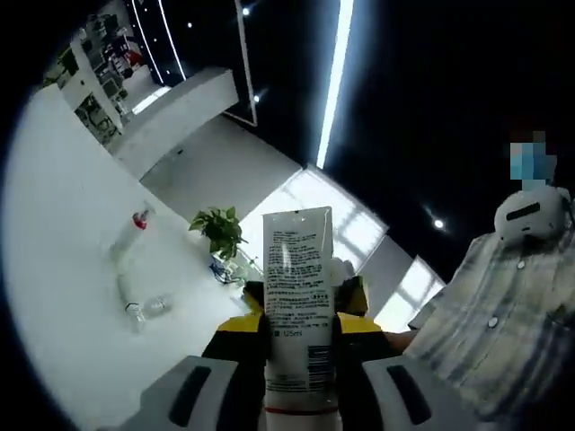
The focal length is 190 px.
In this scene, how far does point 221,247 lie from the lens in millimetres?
1101

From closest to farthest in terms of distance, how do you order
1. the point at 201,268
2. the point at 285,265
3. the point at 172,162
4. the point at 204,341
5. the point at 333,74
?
the point at 285,265 → the point at 204,341 → the point at 201,268 → the point at 333,74 → the point at 172,162

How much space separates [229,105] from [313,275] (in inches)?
135.10

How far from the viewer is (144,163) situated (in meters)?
2.036

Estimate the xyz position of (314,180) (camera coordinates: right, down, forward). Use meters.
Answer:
(0.298, -0.782, 3.059)

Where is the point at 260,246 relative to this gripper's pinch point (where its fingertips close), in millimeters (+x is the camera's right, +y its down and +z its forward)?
(-512, 216, 2502)

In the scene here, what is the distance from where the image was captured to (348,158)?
2.622 m

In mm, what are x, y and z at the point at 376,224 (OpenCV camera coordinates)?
(1300, -56, 2898)

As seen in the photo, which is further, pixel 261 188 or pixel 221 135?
pixel 221 135

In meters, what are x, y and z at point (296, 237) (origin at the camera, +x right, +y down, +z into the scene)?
(0.000, 0.006, 0.116)

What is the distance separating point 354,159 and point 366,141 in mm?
392

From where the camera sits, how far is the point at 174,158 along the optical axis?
9.565ft

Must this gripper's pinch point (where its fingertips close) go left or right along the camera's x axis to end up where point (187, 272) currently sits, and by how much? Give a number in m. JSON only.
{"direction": "left", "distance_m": 0.454}

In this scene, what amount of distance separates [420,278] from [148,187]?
5077 millimetres

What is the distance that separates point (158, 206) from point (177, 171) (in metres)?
2.398

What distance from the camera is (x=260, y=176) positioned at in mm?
2978

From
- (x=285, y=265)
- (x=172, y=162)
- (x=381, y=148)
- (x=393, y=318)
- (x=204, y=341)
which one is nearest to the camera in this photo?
(x=285, y=265)

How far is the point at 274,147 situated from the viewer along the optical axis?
125.95 inches

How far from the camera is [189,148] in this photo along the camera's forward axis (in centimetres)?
301.2

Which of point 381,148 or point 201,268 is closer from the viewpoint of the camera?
point 201,268

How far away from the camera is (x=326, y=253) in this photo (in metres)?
0.110

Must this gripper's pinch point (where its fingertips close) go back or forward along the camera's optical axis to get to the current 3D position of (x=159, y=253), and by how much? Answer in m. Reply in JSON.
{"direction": "forward", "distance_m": 0.436}

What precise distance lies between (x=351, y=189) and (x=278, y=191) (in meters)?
1.210

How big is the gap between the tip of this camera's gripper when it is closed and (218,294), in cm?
81.8

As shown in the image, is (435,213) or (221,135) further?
(221,135)

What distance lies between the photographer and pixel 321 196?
116.83 inches

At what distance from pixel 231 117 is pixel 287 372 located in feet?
14.223
